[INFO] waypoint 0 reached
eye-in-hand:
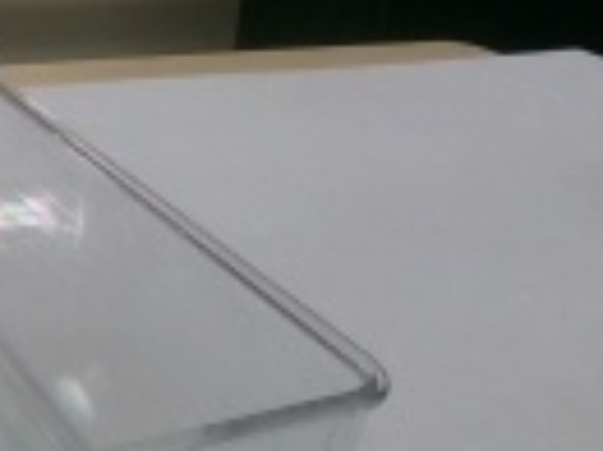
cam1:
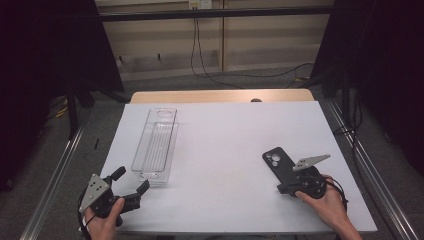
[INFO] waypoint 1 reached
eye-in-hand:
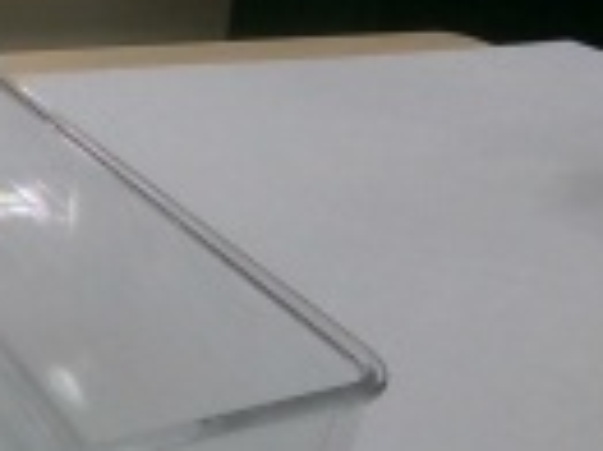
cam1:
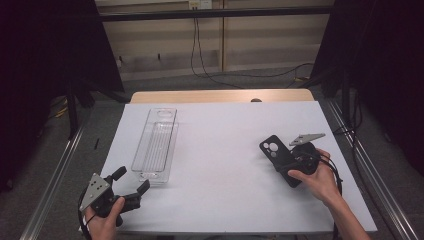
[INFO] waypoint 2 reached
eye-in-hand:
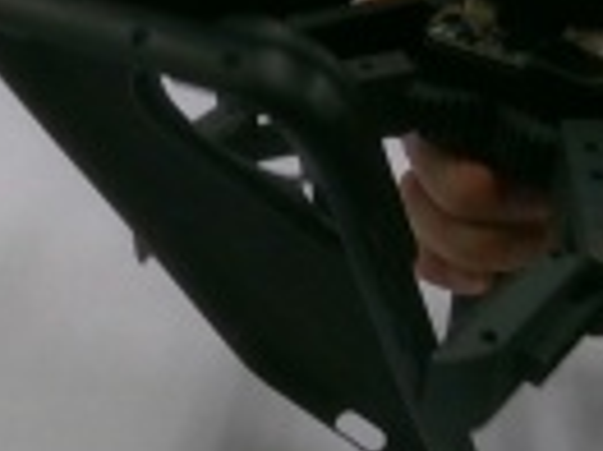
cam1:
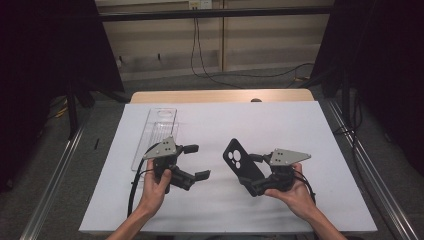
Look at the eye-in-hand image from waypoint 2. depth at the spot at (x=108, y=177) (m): 0.20
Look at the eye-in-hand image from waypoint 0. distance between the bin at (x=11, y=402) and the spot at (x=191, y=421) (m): 0.07
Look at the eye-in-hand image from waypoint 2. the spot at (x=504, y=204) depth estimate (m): 0.27
